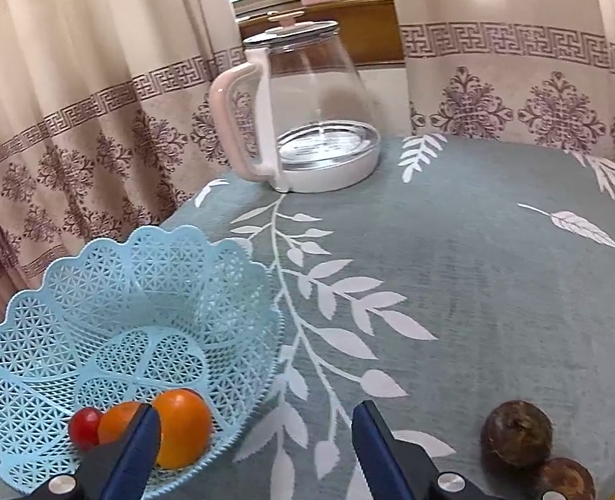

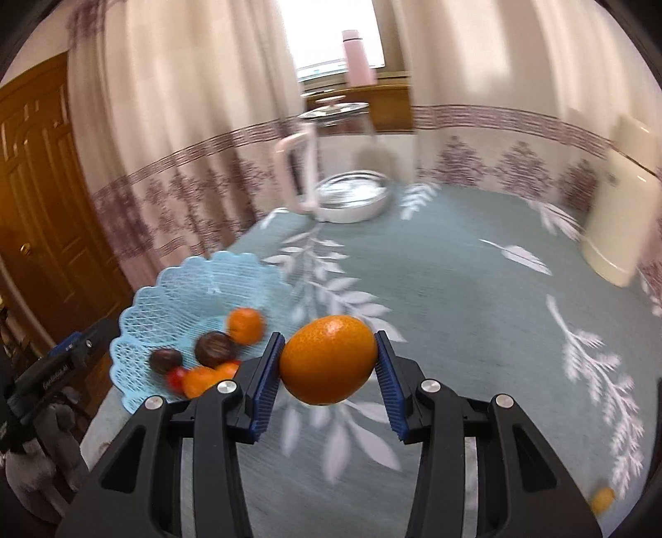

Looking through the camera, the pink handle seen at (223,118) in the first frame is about 0.362 m away.
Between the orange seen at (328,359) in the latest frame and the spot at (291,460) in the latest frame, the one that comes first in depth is the orange seen at (328,359) in the latest frame.
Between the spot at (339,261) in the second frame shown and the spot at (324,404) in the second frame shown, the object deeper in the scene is the spot at (339,261) in the second frame shown.
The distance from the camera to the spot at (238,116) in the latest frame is 0.549 m.
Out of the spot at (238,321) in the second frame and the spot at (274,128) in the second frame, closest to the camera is the spot at (238,321) in the second frame.
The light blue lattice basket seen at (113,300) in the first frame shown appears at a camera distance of 0.276 m.
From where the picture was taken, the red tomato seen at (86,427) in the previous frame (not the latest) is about 0.177 m away.
